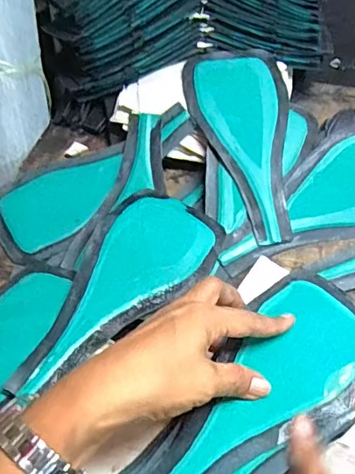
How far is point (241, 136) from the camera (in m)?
0.483
